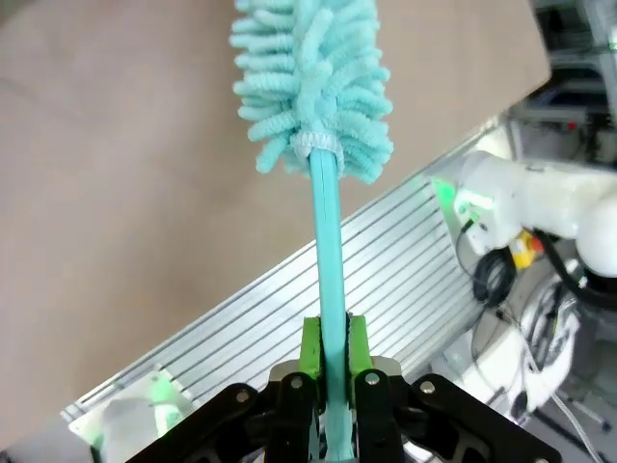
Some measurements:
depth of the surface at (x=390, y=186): 43.5cm
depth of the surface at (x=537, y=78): 50.6cm
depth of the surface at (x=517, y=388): 77.5cm
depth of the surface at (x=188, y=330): 52.3cm
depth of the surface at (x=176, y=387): 53.3cm
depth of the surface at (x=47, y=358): 31.6cm
